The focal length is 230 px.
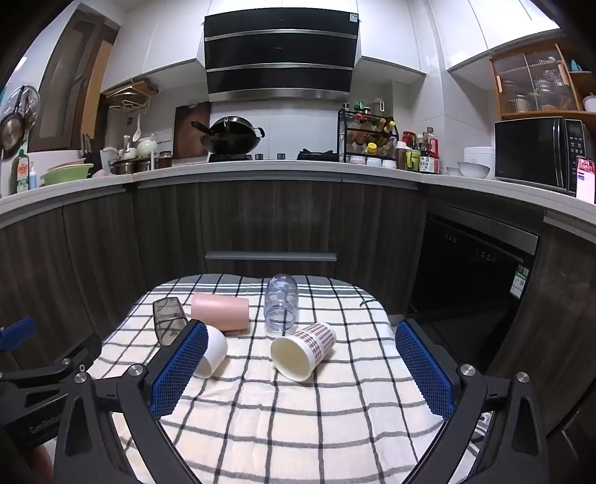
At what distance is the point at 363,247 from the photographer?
0.987 metres

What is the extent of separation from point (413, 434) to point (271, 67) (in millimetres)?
1579

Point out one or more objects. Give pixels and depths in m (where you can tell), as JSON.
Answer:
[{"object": "clear plastic cup", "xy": [281, 307]}, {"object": "pink cup", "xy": [220, 311], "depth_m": 0.381}, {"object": "smoky grey square cup", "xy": [170, 322]}, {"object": "patterned paper cup", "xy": [304, 350], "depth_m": 0.284}]

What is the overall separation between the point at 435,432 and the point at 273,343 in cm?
26.4

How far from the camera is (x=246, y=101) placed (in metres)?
1.216

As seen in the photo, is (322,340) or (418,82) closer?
(322,340)

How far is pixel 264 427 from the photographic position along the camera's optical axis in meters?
0.221

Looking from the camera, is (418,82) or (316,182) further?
(418,82)

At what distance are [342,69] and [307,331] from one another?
4.632ft

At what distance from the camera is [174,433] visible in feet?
0.604

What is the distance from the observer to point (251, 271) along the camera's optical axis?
100.5cm

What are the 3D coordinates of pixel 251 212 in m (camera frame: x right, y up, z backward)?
(-0.208, 0.180, -0.920)

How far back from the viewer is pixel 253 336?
40.1cm

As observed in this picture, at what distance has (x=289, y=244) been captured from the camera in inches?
38.40

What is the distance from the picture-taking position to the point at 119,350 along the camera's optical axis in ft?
0.969

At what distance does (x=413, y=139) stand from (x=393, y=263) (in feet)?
2.488

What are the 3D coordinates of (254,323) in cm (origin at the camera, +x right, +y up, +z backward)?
(-9.3, -13.4, -43.6)

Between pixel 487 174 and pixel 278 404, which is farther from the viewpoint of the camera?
pixel 487 174
